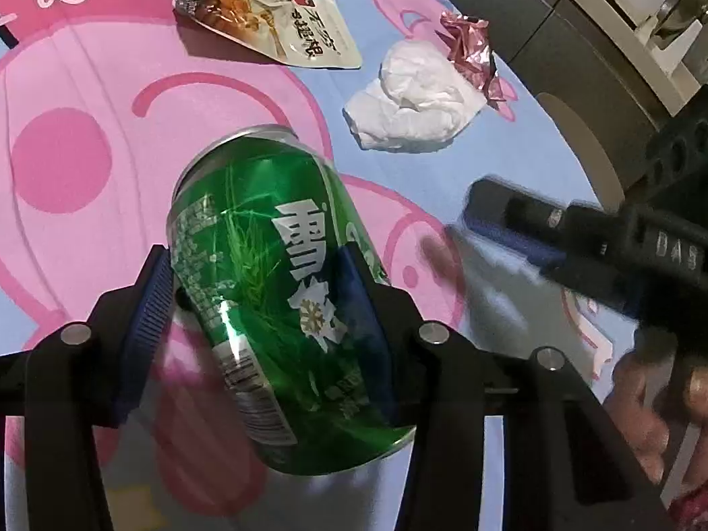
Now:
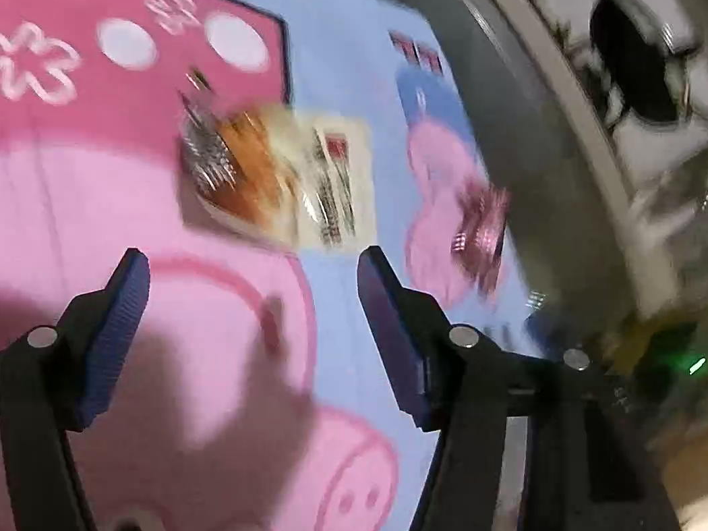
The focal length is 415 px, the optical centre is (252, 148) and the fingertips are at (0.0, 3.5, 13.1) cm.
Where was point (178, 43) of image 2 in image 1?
out of view
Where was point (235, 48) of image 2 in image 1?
out of view
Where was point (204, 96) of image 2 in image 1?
out of view
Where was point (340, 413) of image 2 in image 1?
[367, 184]
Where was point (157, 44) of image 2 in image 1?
out of view
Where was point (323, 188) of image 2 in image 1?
[297, 21]
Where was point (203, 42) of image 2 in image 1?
out of view
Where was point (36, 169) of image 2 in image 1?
[73, 36]
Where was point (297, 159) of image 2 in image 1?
[267, 3]
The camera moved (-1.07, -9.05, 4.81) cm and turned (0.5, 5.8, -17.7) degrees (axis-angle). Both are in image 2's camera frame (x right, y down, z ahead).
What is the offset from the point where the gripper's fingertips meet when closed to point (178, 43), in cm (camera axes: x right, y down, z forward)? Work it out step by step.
In image 1: out of view, so can't triangulate
Depth ≈ 20.5 cm
Right of the camera ≈ -3.8 cm
Down from the camera ≈ -5.4 cm
From the fingertips = (right, down, depth) − fingertips = (-3.8, -5.4, 20.5) − (0.0, 3.5, 13.1) = (-3.8, -8.9, 7.4) cm
Would closing now pinch that exact spot? no
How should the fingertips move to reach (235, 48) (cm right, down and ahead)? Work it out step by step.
In image 1: out of view, so can't triangulate
Depth ≈ 22.8 cm
Right of the camera = (x − centre x) × depth ÷ focal length = (235 − 252) × 22.8 ÷ 415 = -0.9 cm
Down from the camera = (y − centre y) × depth ÷ focal length = (48 − 148) × 22.8 ÷ 415 = -5.5 cm
From the fingertips = (right, down, depth) − fingertips = (-0.9, -5.5, 22.8) − (0.0, 3.5, 13.1) = (-0.9, -9.0, 9.7) cm
Would closing now pinch that exact spot? no
